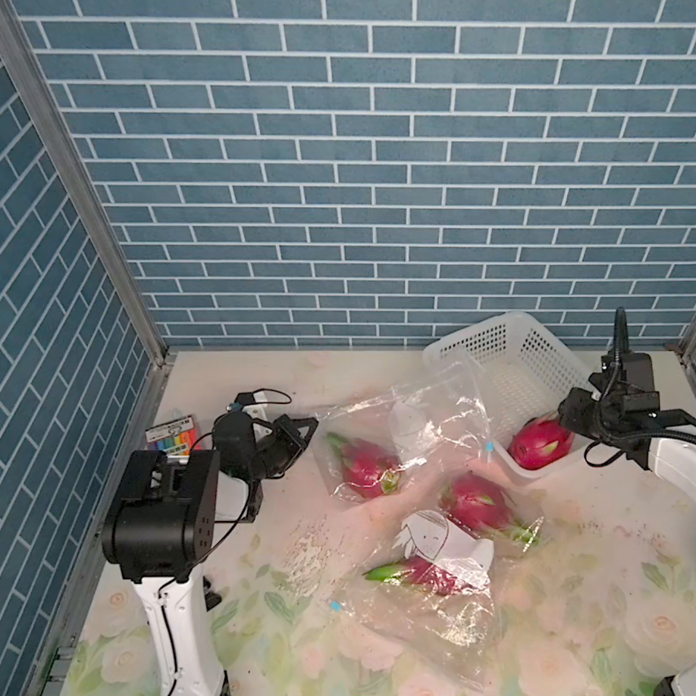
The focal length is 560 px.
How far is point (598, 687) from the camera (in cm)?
80.7
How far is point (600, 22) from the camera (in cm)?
78.1
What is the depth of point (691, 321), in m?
1.22
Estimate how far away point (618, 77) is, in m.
0.84
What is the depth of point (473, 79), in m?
0.84
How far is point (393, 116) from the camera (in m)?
0.88
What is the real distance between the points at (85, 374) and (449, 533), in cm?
69.8
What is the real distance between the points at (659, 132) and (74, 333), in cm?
103.7
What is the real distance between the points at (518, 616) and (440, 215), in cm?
69.7
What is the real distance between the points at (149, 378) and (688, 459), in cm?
108.7
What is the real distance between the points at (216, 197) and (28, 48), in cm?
31.5
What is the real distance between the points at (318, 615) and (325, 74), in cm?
82.3
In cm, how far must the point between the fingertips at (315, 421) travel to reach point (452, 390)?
25.8
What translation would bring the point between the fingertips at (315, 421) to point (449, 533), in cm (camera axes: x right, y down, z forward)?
23.2, 16.7, -16.0
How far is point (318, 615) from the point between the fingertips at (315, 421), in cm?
33.5
